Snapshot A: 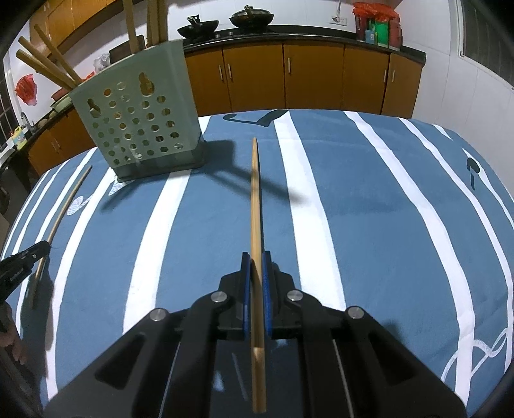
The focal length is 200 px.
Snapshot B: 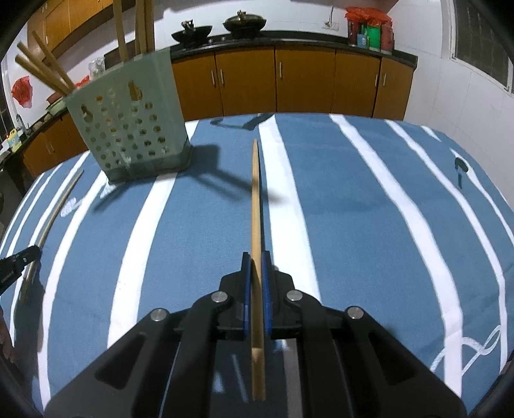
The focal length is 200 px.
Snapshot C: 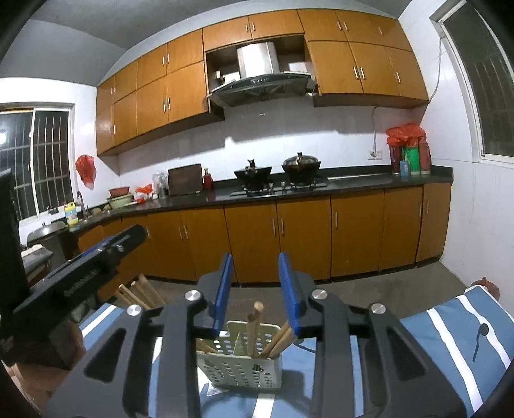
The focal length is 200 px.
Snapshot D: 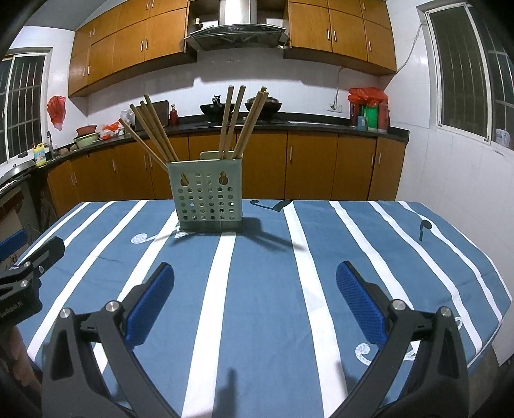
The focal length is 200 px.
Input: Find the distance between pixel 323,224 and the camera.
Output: Pixel 323,224 has a depth from the camera of 408 mm.
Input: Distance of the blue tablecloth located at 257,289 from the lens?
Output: The blue tablecloth located at 257,289 has a depth from the camera of 256 mm.
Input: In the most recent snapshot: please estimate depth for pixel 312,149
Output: Relative to the camera, pixel 312,149 sits at a depth of 1461 mm.
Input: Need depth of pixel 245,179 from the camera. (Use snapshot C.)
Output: In camera coordinates, pixel 245,179 has a depth of 1572 mm.
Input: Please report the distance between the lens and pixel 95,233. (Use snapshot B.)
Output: Pixel 95,233 has a depth from the camera of 167 mm.
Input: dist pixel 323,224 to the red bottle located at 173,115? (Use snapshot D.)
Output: The red bottle located at 173,115 lies at a distance from pixel 323,224 of about 1950 mm.
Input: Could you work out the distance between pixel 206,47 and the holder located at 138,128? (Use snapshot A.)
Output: Between pixel 206,47 and the holder located at 138,128, the distance is 1198 mm.
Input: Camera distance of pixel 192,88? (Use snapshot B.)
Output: The scene depth at pixel 192,88 is 1107 mm.
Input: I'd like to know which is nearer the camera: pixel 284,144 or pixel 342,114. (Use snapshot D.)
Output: Measured from the camera, the closer of pixel 284,144 and pixel 342,114 is pixel 284,144.
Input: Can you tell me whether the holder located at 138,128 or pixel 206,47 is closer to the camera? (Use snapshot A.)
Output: Of the holder located at 138,128 and pixel 206,47, nearest the camera position is the holder located at 138,128.
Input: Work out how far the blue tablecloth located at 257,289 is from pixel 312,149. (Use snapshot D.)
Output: The segment joining the blue tablecloth located at 257,289 and pixel 312,149 has a length of 1410 mm.
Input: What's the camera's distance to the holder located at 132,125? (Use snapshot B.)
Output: The distance from the camera to the holder located at 132,125 is 169 mm.
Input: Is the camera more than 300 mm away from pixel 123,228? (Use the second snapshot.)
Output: Nope
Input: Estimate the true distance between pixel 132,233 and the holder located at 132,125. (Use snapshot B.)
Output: The segment joining pixel 132,233 and the holder located at 132,125 has a length of 115 mm.
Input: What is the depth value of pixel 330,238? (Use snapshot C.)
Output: Along the camera's viewing axis, pixel 330,238 is 1354 mm out.
